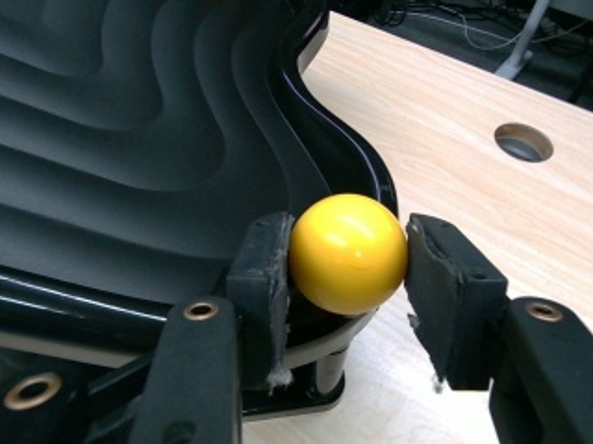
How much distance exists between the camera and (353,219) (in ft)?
0.312

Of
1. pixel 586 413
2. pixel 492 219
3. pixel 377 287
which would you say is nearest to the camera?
pixel 586 413

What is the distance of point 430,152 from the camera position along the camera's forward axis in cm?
32.7

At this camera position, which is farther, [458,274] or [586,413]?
[458,274]

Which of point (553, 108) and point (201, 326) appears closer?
point (201, 326)

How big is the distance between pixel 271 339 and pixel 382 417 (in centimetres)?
16.0

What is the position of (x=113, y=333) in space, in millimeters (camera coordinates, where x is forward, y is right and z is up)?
(90, -40, -25)

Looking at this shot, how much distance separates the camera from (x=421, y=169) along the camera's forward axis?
0.315 metres

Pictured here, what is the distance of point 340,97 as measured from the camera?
368mm

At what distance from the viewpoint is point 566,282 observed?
0.842 feet

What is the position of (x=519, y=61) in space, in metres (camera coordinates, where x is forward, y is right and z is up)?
(1.436, 0.821, 0.590)

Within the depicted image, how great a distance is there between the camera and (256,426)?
0.203 meters

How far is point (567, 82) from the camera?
1.451m

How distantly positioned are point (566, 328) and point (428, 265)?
0.029 metres

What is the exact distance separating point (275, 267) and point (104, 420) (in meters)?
0.037

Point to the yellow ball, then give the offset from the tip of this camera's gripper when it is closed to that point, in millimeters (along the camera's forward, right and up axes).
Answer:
(349,252), offset (-20, -2, 2)

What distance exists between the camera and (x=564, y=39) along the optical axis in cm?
159.4

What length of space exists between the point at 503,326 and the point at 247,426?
16.8 cm
